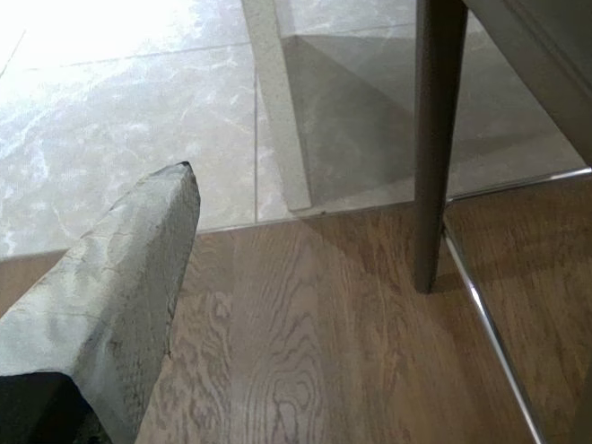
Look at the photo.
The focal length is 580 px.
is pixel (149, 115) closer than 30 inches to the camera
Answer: No.
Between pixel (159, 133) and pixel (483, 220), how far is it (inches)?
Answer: Approximately 26.0 inches.
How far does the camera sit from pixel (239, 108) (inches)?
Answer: Approximately 48.0 inches.
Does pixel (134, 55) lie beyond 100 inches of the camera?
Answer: No.
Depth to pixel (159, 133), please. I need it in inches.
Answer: Approximately 47.1 inches.
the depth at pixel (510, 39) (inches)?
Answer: Approximately 13.3 inches.
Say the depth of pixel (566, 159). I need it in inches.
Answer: Approximately 39.1 inches.
